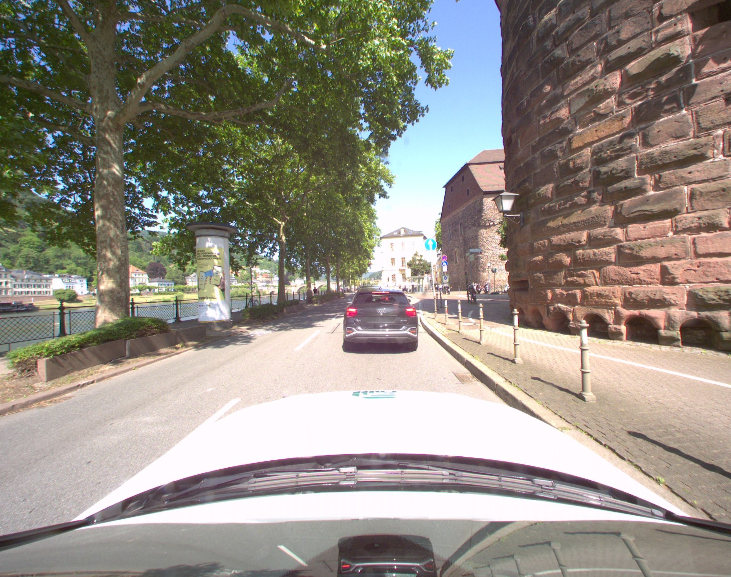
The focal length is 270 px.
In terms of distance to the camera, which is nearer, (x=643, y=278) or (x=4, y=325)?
(x=643, y=278)

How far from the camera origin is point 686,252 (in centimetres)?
486

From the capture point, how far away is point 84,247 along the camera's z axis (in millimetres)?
12335

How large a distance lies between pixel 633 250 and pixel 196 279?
44.1 ft

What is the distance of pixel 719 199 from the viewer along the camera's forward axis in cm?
460

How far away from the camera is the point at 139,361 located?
21.1 ft

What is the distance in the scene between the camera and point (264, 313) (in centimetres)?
1427

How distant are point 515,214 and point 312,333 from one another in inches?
279

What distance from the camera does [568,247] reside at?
635 cm

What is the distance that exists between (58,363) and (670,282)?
1136 centimetres

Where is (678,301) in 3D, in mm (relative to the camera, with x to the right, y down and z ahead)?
(5585, 260, 4957)

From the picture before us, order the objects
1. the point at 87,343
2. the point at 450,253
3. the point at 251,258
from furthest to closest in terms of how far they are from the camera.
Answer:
1. the point at 450,253
2. the point at 251,258
3. the point at 87,343

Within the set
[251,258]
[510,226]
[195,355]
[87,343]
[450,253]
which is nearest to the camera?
[87,343]

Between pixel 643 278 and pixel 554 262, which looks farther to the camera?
pixel 554 262

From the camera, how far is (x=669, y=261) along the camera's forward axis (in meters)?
5.02

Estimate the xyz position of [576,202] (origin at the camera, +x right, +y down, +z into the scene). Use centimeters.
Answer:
(460, -185, 612)

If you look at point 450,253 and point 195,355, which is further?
point 450,253

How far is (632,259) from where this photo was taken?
5354 mm

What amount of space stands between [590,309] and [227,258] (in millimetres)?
12371

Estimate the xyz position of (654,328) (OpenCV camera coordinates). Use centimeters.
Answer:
(551, 80, 530)

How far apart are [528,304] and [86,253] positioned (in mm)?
17784

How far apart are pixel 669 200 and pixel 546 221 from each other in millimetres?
2121

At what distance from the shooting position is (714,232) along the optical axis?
184 inches
